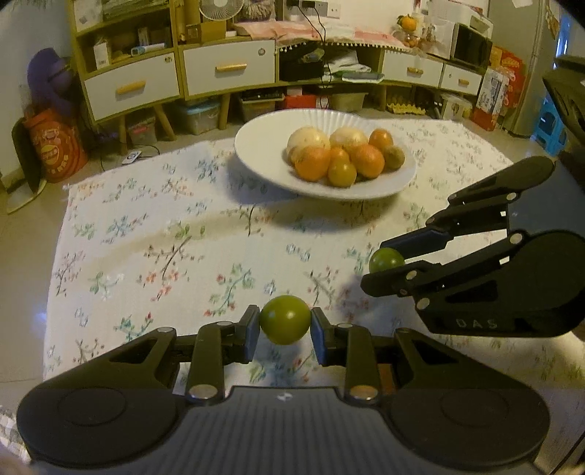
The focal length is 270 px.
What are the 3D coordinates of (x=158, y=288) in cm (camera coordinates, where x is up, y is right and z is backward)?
(-3.1, -10.4, -20.7)

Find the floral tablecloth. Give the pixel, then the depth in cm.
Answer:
(165, 238), 23.5 cm

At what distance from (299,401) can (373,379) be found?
0.071 ft

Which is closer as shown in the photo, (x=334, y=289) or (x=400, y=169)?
(x=334, y=289)

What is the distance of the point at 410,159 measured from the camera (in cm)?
28.4

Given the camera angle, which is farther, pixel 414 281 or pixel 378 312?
pixel 378 312

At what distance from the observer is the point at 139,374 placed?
0.204 feet

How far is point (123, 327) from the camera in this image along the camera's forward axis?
0.592 feet

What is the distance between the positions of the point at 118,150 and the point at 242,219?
1.08m

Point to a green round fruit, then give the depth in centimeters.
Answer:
(285, 324), 14.1 centimeters

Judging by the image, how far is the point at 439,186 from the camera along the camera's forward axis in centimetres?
31.3

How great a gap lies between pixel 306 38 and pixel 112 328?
117.4 centimetres

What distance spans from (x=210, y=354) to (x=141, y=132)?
3.886 feet

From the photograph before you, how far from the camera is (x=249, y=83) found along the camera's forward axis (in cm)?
95.4

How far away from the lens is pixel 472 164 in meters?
0.37

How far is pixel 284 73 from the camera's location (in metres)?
0.97

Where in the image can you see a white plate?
(263, 146)

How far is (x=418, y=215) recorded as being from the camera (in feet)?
0.89

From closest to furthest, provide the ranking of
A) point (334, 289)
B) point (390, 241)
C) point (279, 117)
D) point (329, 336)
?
point (329, 336) < point (390, 241) < point (334, 289) < point (279, 117)

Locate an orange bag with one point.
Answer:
[55, 146]

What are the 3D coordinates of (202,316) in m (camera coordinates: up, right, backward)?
(-0.050, -0.061, -0.195)
